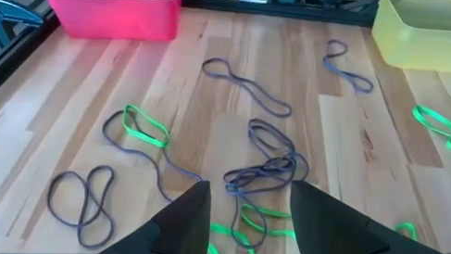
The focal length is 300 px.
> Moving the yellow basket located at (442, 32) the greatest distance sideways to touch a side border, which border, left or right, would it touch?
Left
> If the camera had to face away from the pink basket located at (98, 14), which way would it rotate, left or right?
Right
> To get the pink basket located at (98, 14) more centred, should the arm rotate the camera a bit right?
No
